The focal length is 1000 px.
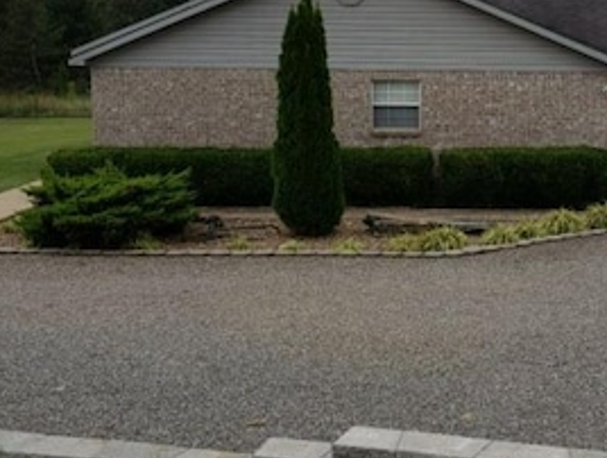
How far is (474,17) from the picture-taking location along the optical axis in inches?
677

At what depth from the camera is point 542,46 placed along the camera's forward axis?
56.1 feet

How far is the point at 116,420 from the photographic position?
21.6 ft

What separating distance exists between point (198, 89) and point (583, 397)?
1281 centimetres

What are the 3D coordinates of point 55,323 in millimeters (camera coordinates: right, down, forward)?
(-2158, 814, 9460)

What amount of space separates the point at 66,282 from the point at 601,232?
7.20 metres

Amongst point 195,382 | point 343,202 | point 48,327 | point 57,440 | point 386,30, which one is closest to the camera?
point 57,440

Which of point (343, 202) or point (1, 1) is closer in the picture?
point (343, 202)

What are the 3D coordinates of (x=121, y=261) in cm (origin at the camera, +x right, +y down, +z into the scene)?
(-219, 38, 1287)

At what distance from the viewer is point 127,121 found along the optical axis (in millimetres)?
18640

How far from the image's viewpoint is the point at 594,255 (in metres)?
12.3

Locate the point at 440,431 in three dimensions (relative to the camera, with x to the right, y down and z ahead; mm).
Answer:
(825, 1210, 6065)

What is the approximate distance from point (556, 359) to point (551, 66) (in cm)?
1055

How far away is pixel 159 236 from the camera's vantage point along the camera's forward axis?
14.4 meters

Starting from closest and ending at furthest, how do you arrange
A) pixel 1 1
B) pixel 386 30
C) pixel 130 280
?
pixel 130 280
pixel 386 30
pixel 1 1

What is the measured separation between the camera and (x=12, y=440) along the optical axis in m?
5.75

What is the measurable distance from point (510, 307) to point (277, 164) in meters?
5.64

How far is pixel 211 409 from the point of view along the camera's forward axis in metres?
6.71

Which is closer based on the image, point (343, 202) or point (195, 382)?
point (195, 382)

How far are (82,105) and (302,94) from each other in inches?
1310

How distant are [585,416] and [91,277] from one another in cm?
700

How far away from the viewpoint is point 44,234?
13.7 meters

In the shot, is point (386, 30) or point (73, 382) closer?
point (73, 382)
